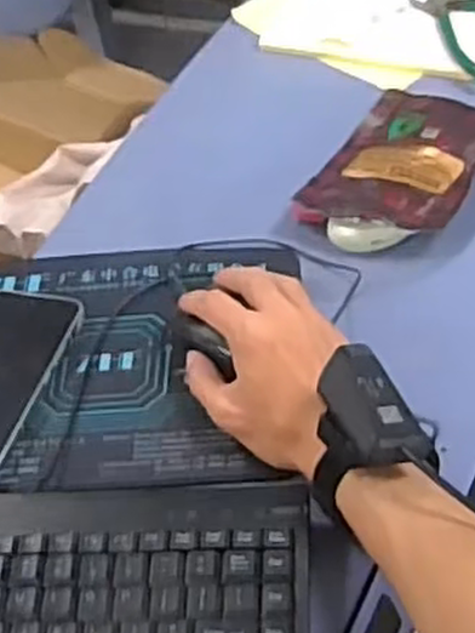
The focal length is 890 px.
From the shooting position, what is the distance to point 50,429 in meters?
0.550

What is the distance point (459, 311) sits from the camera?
592 mm

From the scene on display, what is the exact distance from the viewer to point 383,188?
2.223ft

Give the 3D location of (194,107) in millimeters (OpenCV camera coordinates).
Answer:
(-36, -175, 793)

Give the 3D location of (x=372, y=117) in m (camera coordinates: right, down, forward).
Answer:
(0.110, -0.159, 0.750)

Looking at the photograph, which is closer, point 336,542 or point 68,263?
point 336,542

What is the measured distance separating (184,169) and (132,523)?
35.9cm

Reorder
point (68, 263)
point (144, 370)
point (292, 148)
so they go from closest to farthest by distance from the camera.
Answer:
point (144, 370)
point (68, 263)
point (292, 148)

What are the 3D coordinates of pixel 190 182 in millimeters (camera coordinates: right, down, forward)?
(-37, -105, 739)

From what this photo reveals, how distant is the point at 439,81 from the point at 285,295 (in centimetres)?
31.7

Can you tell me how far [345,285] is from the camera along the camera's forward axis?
62.2 cm

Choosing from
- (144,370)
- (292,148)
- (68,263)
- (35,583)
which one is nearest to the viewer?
(35,583)

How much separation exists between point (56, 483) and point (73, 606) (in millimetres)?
101

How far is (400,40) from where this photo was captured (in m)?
0.808

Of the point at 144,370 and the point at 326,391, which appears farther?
the point at 144,370

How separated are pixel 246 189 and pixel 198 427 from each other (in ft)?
0.841

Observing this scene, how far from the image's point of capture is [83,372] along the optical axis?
1.904 feet

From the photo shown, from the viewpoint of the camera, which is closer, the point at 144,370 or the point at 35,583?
the point at 35,583

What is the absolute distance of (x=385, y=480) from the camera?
1.414ft

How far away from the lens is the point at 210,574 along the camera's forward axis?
0.442 m

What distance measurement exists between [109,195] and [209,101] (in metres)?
0.138

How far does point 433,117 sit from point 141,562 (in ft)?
1.449

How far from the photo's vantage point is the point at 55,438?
54.7cm
